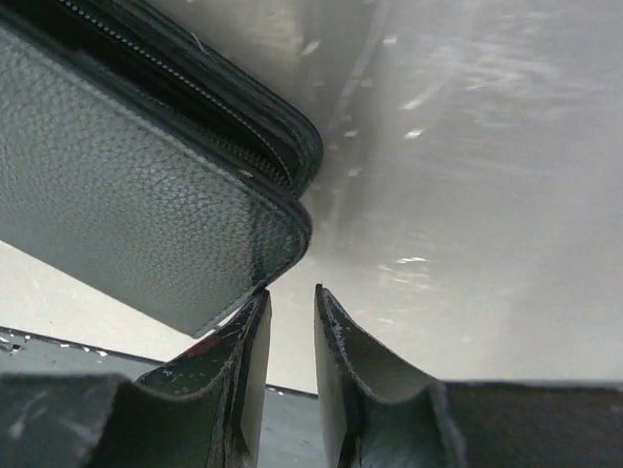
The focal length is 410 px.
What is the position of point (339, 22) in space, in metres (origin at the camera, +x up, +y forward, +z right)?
(0.056, 0.109, 0.007)

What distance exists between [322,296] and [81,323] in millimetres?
155

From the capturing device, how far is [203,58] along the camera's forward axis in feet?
0.38

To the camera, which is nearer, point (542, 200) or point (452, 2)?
point (452, 2)

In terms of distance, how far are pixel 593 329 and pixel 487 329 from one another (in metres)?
0.04

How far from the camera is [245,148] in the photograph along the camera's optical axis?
0.388 feet

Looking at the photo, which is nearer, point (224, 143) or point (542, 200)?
point (224, 143)

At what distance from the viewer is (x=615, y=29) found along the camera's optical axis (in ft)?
0.33

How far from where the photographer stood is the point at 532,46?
10.6cm

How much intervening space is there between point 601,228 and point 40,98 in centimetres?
17.1

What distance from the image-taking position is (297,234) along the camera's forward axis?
0.12 m

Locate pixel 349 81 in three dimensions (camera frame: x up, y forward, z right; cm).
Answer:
(4.4, 11.8, 1.1)

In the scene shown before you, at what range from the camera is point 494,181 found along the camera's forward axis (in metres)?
0.13

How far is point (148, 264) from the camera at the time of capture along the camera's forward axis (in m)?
0.14

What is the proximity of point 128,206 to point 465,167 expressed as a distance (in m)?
0.10

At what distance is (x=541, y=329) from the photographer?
168mm

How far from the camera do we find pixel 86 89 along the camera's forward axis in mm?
100

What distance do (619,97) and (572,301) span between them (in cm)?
7.8

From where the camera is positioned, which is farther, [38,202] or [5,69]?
[38,202]

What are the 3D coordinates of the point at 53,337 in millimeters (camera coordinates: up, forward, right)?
(-60, 231, -149)

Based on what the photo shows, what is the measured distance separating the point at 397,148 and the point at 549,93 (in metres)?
0.04
